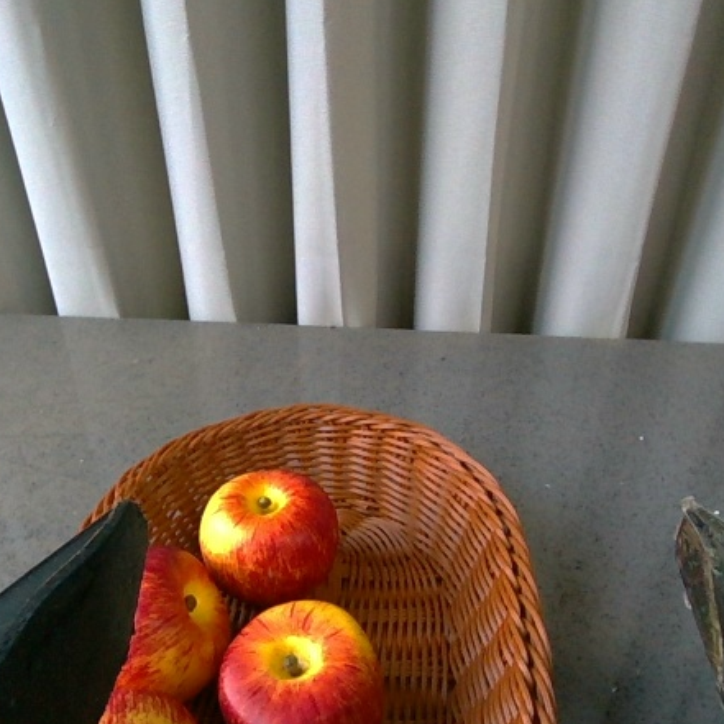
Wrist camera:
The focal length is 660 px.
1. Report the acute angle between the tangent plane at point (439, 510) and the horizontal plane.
74 degrees
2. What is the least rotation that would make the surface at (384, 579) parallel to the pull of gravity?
87 degrees
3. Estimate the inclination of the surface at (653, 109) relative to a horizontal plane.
85 degrees
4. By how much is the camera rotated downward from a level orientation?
29 degrees
